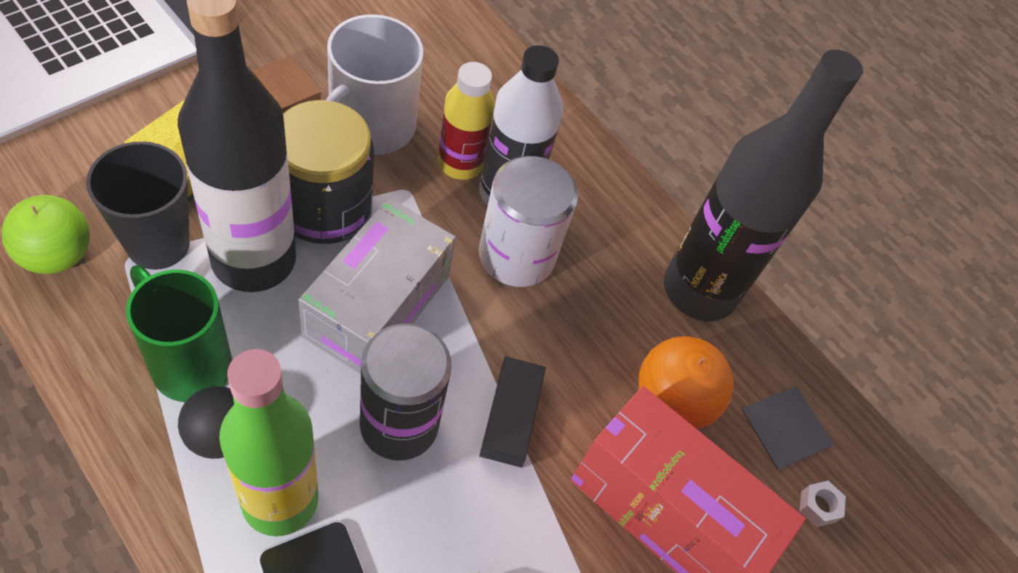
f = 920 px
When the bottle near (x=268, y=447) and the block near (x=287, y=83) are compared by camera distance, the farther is the block.
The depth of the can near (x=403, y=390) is 65.9 centimeters.
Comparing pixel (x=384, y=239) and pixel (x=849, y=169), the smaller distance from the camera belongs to pixel (x=384, y=239).
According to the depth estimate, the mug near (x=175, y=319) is 76.0 centimeters from the camera.
